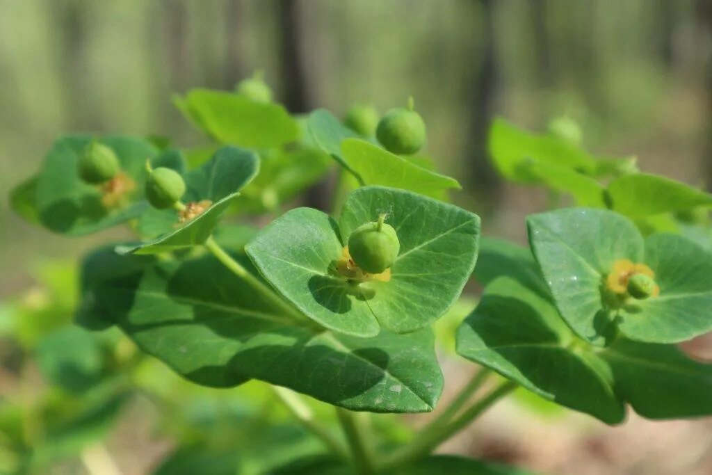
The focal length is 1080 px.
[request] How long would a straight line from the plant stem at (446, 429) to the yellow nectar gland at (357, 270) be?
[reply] 3.3 centimetres
